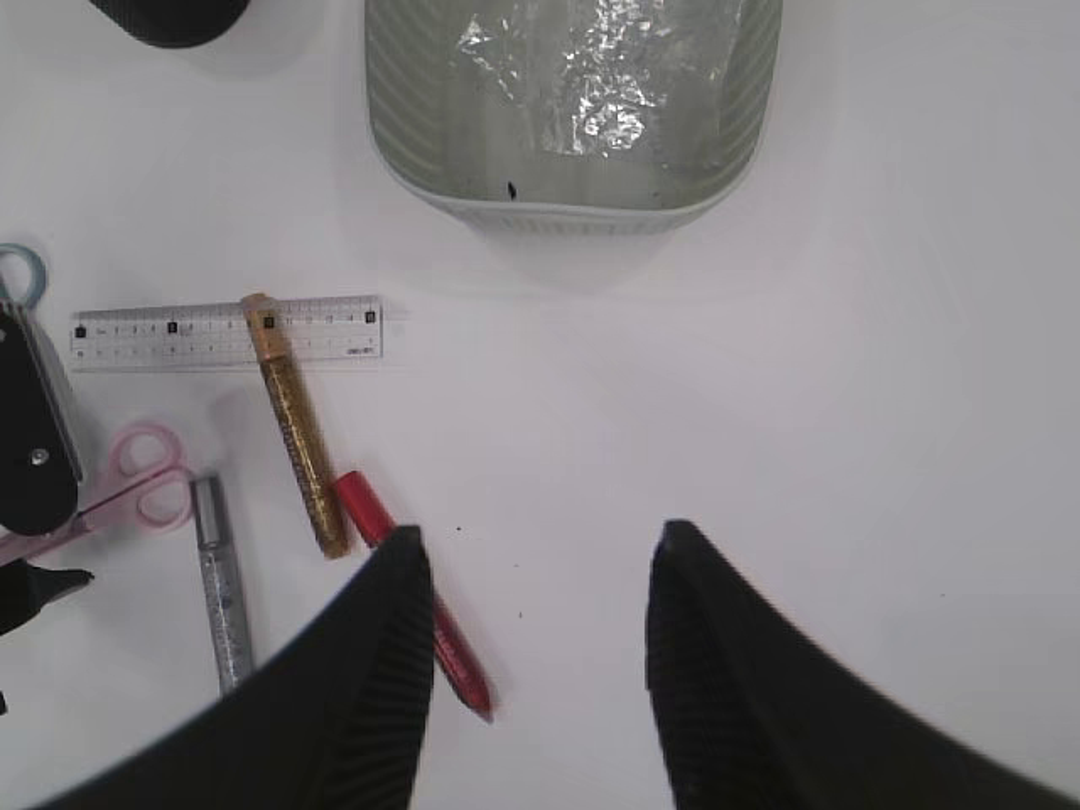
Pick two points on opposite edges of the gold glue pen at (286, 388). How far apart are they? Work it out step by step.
Actual span: about 13.0 cm
Opposite edges: (256, 295), (340, 556)
Span in pixels = sqrt((340 - 256)^2 + (556 - 295)^2) = 274 px
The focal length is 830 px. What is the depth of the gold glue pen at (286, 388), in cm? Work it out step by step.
Distance = focal length * actual span / span in pixels = 830 * 13.0 / 274 = 39.4 cm
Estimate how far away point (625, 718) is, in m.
0.384
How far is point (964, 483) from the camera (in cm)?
37.8
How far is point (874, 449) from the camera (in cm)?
38.1
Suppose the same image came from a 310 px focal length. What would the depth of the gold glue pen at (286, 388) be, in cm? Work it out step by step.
Distance = focal length * actual span / span in pixels = 310 * 13.0 / 274 = 14.7 cm
